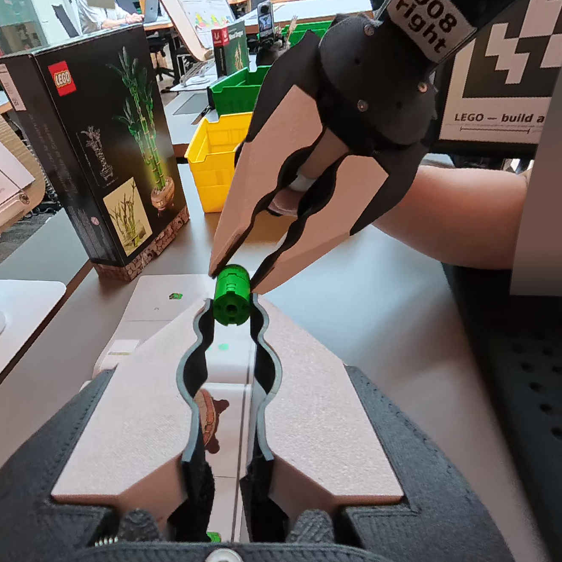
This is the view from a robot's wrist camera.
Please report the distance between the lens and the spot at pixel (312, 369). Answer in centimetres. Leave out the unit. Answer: 9.4
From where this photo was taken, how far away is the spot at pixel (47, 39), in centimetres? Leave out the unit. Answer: 506.0
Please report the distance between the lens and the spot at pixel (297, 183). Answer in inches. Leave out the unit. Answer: 9.1
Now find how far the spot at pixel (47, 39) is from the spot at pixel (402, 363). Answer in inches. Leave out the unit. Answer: 267.6
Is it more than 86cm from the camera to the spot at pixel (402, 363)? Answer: No.
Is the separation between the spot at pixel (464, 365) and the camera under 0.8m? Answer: Yes.
